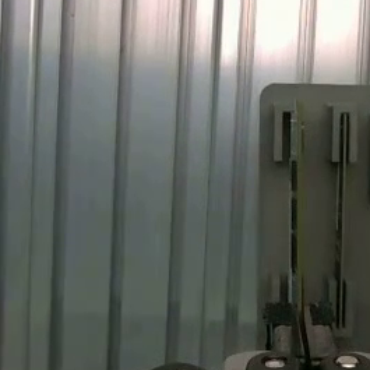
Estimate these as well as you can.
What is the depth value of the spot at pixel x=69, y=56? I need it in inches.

roughly 15.0 in

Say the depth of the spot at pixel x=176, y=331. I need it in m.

roughly 0.383 m

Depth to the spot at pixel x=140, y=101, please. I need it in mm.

roughly 374 mm

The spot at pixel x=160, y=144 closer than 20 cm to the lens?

no

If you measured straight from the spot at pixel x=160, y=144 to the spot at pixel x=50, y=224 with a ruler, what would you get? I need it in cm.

roughly 9.1 cm

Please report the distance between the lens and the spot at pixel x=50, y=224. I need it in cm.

roughly 39.1 cm

